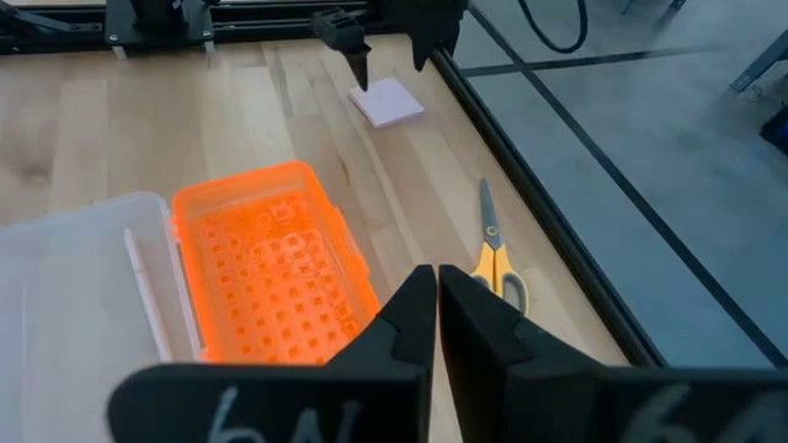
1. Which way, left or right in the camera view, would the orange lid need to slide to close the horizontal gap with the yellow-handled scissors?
Right
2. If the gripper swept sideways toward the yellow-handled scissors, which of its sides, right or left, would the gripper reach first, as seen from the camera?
Left
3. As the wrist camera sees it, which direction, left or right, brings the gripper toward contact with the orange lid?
Left
